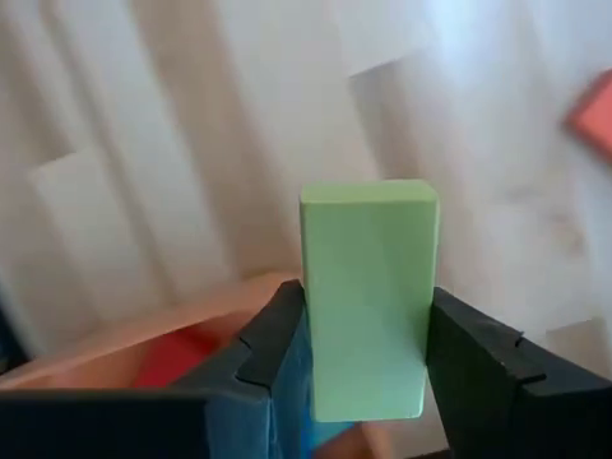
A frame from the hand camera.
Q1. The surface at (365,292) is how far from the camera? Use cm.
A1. It's 9.0 centimeters away.

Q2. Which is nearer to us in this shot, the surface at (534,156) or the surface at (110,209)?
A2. The surface at (534,156) is nearer.

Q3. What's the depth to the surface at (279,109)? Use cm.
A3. Approximately 20.2 centimeters.

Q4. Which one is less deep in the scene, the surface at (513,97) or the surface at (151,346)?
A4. The surface at (513,97) is closer.

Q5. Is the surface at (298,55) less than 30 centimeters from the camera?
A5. yes

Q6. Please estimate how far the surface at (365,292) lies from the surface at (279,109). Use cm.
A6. Looks like 13.6 centimeters.

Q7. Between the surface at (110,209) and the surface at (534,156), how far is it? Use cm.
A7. Roughly 21.6 centimeters in a straight line.

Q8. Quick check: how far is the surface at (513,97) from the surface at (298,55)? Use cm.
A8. Somewhere around 10.1 centimeters.

